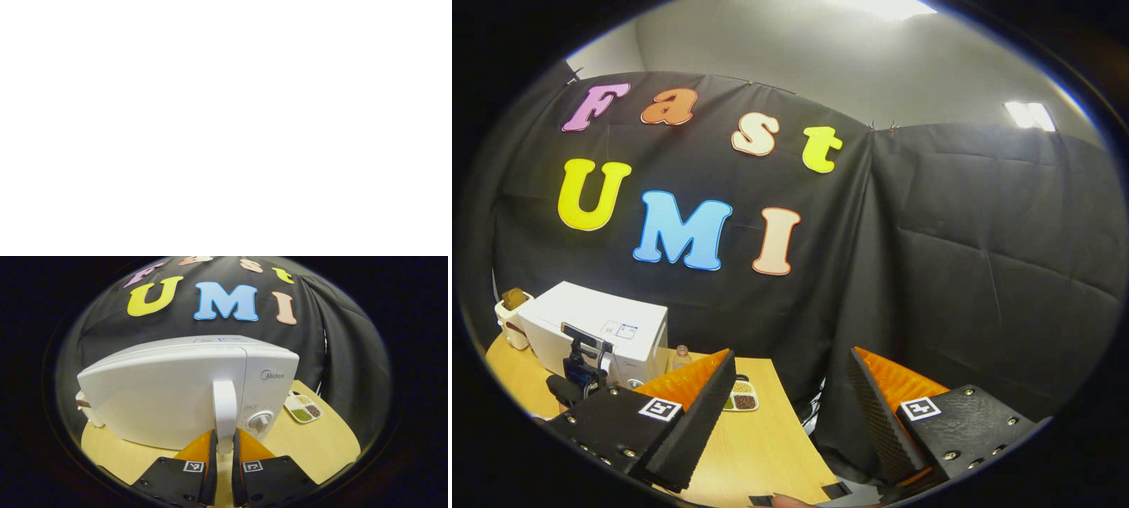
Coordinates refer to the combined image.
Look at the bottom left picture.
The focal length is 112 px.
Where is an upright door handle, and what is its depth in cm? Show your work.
Pixel: (225, 413)
Edge pixels: (215, 417), (236, 415)
Size in the image = sqrt((236 - 215)^2 + (417 - 415)^2) = 21 px
Actual size ≈ 2.0 cm
Distance from the camera = focal length * actual size / size in the image = 112 * 2.0 / 21 = 10.7 cm
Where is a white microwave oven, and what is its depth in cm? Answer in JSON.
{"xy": [168, 396], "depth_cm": 12.3}
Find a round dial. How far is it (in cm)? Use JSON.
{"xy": [260, 421], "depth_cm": 15.5}
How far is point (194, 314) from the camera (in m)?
0.471
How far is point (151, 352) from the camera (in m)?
0.114
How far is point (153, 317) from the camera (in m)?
0.410
